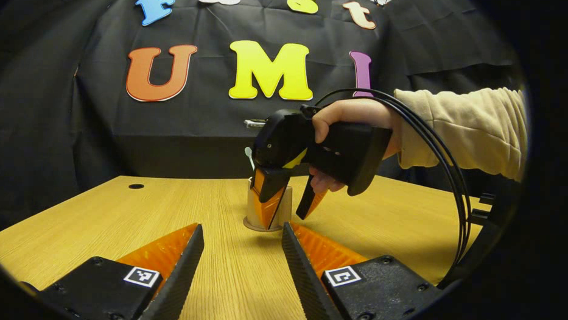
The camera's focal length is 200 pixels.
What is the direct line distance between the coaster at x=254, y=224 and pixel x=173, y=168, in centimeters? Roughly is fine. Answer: about 44 centimeters
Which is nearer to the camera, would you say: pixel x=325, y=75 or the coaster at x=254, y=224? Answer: the coaster at x=254, y=224
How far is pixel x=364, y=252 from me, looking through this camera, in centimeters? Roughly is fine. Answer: about 25 centimeters
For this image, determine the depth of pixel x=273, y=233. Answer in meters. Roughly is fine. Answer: about 0.32 meters
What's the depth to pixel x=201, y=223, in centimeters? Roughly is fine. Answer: about 32 centimeters
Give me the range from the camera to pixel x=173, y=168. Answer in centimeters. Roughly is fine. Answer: about 60 centimeters
